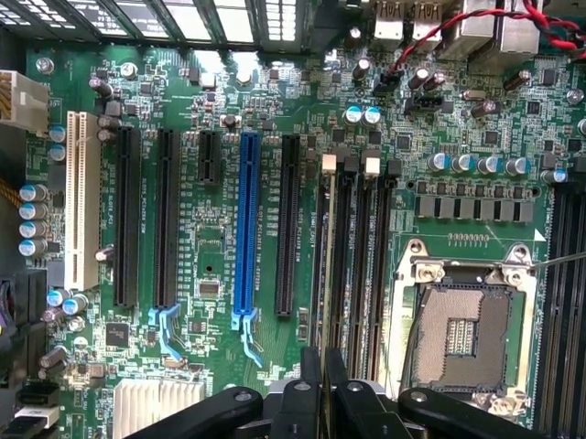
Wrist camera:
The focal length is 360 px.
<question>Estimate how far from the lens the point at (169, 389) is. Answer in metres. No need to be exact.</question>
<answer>Somewhere near 0.19 m.</answer>
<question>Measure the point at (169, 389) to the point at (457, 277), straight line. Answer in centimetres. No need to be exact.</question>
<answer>Straight line: 16 cm.</answer>
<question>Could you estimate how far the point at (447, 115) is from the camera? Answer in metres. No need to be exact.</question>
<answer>0.19 m or so.</answer>
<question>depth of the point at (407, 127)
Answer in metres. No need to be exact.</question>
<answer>Roughly 0.19 m.</answer>
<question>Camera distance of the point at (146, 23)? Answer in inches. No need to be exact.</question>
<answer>The point at (146, 23) sits about 6 in away.</answer>
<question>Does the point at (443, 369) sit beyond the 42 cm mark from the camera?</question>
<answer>No</answer>
